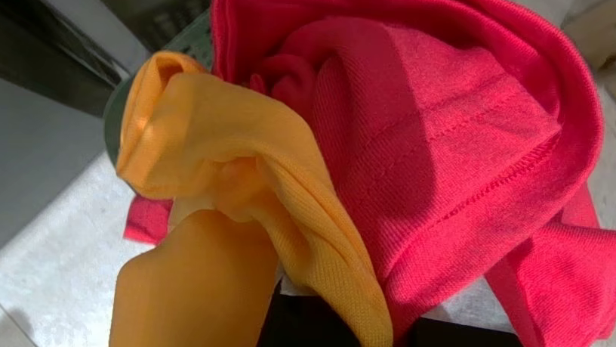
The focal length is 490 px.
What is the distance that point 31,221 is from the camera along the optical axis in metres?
0.80

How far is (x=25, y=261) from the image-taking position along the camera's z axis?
2.632 ft

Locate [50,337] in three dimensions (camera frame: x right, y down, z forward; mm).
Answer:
(-417, 266, 799)

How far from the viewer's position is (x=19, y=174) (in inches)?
25.13

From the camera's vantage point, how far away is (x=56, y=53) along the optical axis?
1.765ft

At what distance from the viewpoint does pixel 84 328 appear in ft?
2.63

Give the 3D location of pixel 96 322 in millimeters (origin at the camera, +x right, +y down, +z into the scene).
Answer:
(-346, 243, 804)

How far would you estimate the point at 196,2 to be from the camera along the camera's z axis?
55.6cm

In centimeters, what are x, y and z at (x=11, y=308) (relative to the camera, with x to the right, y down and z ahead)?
(-47.9, 21.7, 79.7)

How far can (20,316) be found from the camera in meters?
0.80

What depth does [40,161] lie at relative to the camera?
0.66m

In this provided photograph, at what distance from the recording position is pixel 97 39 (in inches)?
20.51
